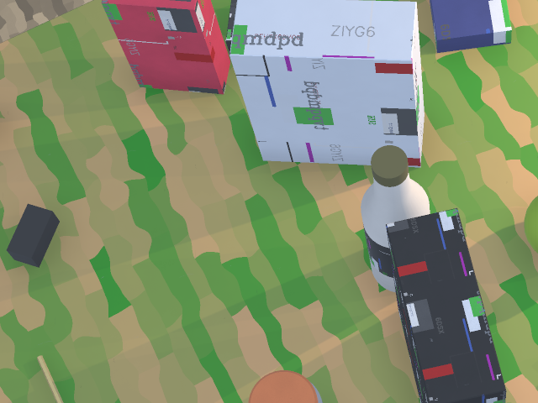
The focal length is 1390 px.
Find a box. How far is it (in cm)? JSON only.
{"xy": [330, 78], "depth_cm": 123.0}
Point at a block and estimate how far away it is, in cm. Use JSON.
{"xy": [33, 235], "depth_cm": 137.8}
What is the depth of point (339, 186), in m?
1.38
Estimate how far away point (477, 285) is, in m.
1.10
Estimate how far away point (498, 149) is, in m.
1.38
